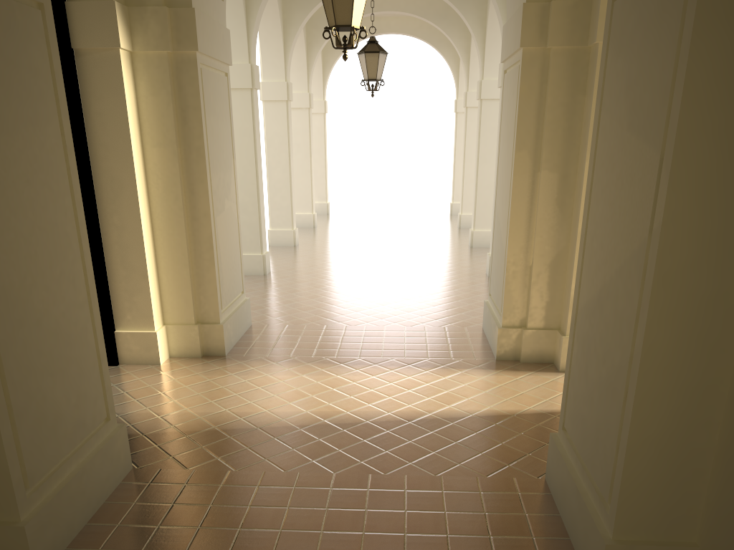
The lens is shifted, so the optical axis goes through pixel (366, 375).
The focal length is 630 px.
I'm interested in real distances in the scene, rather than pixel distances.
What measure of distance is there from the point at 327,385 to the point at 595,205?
12.6 feet

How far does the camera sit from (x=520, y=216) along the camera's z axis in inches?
293

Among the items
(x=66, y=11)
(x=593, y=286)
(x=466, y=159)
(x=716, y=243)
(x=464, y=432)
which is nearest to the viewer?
(x=716, y=243)

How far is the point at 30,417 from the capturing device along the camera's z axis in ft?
13.1

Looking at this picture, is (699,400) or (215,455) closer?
(699,400)

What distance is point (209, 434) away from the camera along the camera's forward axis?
19.7 feet

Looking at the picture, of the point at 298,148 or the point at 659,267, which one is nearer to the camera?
the point at 659,267

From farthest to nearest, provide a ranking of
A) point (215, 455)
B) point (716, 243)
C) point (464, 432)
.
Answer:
point (464, 432)
point (215, 455)
point (716, 243)

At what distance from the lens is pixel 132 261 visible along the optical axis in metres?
7.48

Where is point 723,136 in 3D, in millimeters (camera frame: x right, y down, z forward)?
(1656, -1109, 2915)

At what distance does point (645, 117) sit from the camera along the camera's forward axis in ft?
10.8

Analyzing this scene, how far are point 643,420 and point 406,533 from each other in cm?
185

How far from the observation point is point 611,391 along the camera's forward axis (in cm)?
376

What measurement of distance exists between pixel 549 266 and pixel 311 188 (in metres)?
13.8

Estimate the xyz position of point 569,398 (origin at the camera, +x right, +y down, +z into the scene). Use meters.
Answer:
(1.51, 0.18, 4.69)

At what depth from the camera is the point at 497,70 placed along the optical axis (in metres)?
15.0

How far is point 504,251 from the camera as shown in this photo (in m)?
7.82

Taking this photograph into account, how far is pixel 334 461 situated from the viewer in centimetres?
550

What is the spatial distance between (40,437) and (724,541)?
4.14 metres

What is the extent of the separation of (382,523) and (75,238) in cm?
302

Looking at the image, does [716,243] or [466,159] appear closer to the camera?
[716,243]

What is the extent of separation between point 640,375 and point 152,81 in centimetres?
629

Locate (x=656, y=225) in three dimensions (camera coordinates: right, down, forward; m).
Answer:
(1.44, -0.74, 3.12)
